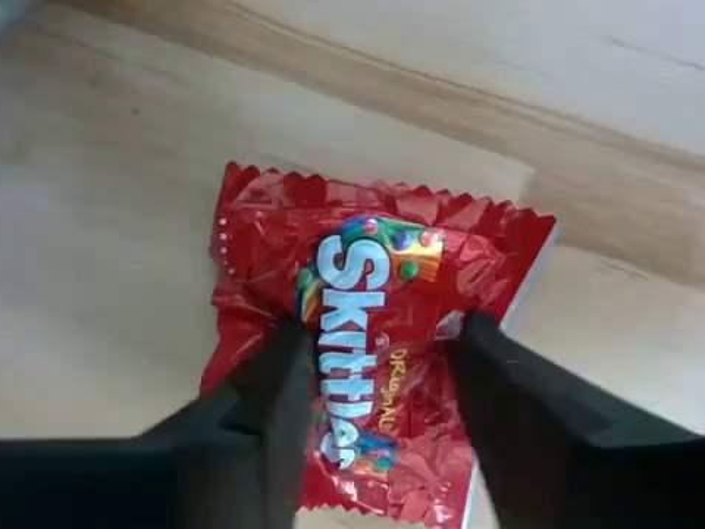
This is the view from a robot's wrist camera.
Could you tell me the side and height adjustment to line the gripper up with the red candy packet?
0.6 centimetres to the left, 2.3 centimetres up
